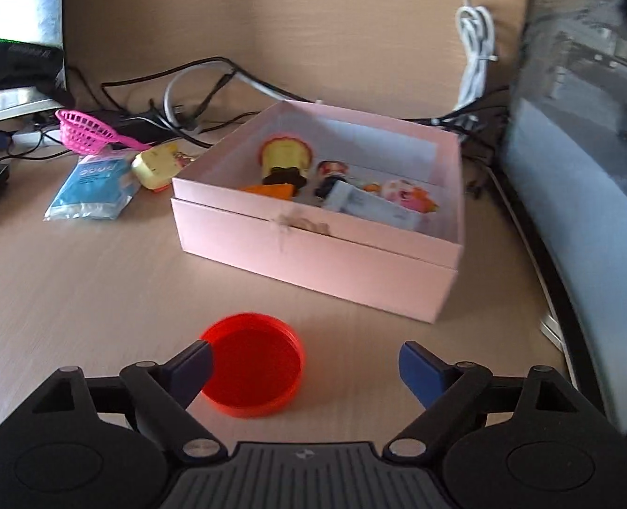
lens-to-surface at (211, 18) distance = 369 mm
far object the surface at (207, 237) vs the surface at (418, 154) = the surface at (418, 154)
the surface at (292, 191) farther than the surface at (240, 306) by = 57 mm
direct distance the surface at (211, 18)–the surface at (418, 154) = 319 mm
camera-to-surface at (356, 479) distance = 49 mm
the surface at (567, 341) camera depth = 182 mm
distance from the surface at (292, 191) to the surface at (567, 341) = 237 mm
